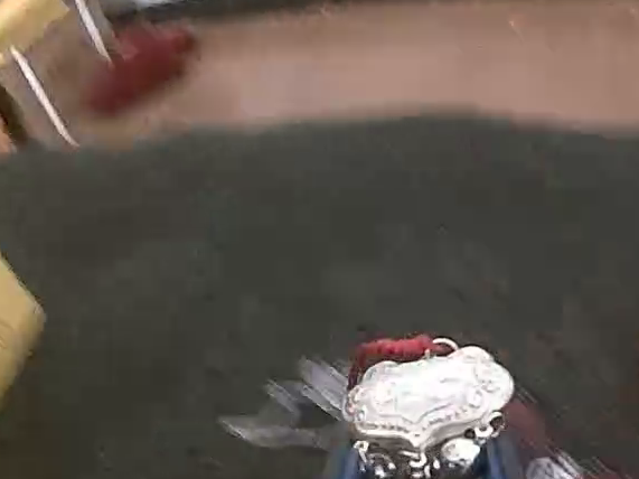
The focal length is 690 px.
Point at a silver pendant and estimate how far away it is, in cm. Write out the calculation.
Position in the image: (422, 422)
Opposite edges: (356, 444), (514, 383)
Span in the image = √((514 − 356)² + (444 − 383)²) = 169 px
Actual span ≈ 3.3 cm
Distance from the camera = focal length × actual span / span in the image = 690 × 3.3 / 169 = 13.5 cm
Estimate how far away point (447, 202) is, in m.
0.382
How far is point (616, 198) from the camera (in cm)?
36.1
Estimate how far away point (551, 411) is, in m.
0.286
